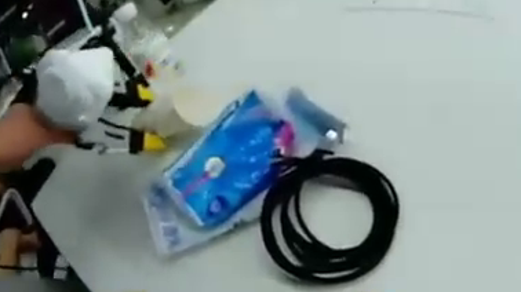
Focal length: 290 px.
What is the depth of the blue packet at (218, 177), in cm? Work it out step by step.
Physical size ≈ 13.1 cm
Endpoints: (185, 213), (277, 116)
Apparent size = √((277 - 185)² + (213 - 116)²) = 134 px
Distance = focal length · physical size / apparent size = 290 · 13.1 / 134 = 28.4 cm
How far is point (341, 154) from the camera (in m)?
0.266
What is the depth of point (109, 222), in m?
0.340
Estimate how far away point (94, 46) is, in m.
0.530
